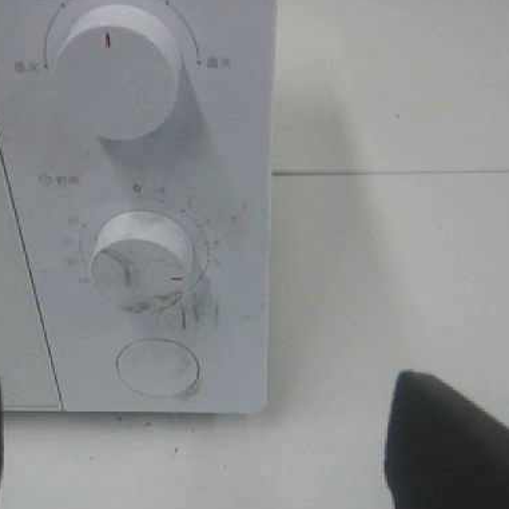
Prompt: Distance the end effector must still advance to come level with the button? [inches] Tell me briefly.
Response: 5.9 inches forward.

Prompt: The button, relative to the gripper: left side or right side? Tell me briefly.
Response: Left, judging by the image.

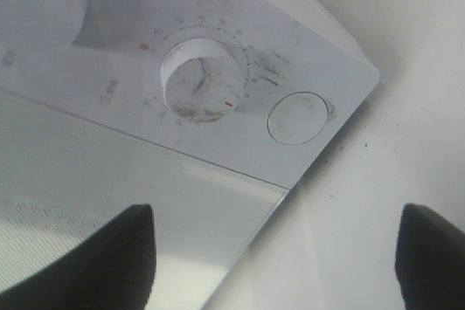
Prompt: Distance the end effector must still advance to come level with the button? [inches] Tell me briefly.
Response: 5.0 inches forward.

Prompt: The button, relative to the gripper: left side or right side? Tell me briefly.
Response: Right, judging by the image.

